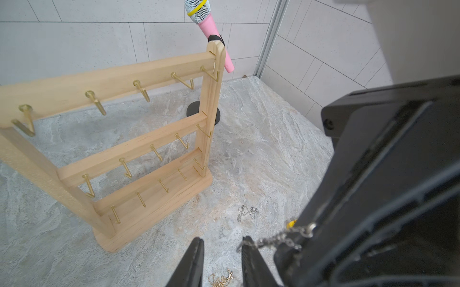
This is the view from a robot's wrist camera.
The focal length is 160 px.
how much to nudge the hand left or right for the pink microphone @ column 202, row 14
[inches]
Left: 1.7 in.

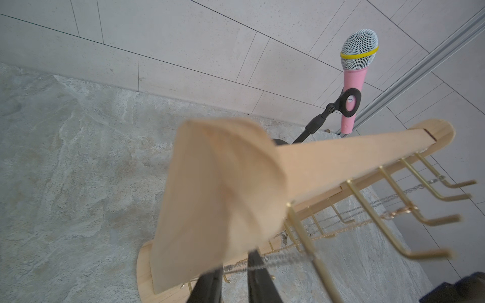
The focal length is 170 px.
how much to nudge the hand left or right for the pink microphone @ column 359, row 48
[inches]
Right: 7.6 in.

